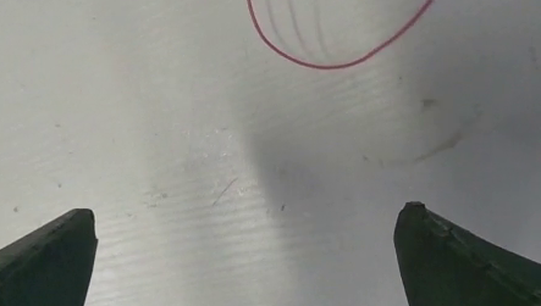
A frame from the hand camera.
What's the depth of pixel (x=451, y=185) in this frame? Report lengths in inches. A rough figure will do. 7
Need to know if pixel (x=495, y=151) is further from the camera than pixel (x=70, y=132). no
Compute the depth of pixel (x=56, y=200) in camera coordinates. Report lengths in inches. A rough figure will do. 9
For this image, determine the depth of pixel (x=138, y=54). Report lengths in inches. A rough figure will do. 8
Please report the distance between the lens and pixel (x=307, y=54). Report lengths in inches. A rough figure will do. 8
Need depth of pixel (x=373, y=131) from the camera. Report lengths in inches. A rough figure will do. 8
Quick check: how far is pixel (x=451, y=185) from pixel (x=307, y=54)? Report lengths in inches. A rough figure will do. 3
